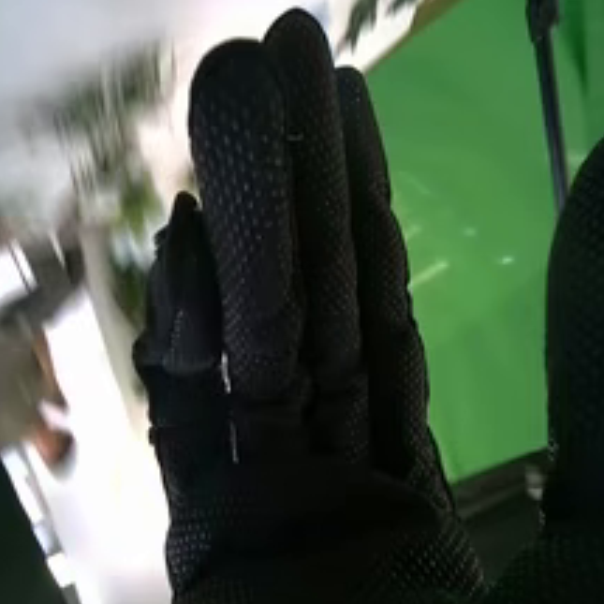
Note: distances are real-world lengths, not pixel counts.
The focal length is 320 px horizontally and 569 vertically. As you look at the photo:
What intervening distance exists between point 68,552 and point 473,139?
3745 mm

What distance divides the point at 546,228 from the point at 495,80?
40.2 cm

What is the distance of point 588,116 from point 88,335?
3.314 m

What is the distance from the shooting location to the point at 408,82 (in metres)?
1.177

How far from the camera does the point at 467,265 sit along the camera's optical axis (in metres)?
1.301

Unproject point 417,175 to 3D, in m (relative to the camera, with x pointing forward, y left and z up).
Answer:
(1.269, -0.461, 0.285)

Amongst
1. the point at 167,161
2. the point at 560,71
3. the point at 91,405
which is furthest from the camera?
the point at 91,405

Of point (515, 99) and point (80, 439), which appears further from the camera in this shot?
point (80, 439)

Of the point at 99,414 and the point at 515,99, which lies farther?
the point at 99,414

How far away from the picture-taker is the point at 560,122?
444 mm

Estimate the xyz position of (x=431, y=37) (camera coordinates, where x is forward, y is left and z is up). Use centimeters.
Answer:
(112.6, -46.1, 53.1)

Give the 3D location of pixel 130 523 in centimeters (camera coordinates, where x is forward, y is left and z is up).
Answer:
(286.6, 155.8, -113.5)

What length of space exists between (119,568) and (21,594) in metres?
2.657

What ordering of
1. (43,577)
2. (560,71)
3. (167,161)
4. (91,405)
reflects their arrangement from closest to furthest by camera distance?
1. (167,161)
2. (43,577)
3. (560,71)
4. (91,405)

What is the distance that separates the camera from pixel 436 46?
113.2 centimetres

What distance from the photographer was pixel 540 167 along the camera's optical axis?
3.942 feet

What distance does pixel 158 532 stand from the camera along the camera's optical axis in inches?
112.38

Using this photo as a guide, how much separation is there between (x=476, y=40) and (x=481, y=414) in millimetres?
852

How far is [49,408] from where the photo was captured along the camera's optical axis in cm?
239.5

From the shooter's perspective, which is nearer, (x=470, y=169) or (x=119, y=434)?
(x=470, y=169)

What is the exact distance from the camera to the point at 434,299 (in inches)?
52.25

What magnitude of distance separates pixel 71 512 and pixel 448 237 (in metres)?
3.400

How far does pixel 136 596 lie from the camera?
2.949 metres
